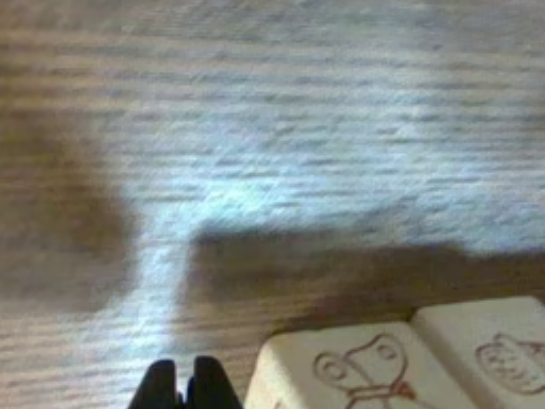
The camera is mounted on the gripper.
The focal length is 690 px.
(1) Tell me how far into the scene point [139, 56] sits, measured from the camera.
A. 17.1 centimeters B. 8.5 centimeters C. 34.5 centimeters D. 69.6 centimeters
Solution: B. 8.5 centimeters
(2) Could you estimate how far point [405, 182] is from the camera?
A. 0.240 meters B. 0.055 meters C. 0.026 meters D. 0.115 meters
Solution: D. 0.115 meters
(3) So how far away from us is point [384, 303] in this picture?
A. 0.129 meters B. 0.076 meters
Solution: A. 0.129 meters
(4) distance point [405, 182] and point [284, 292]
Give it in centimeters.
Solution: 2.7 centimeters.
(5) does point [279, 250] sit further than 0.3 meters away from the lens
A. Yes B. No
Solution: B. No
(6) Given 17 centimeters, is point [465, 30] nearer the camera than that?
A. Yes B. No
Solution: A. Yes
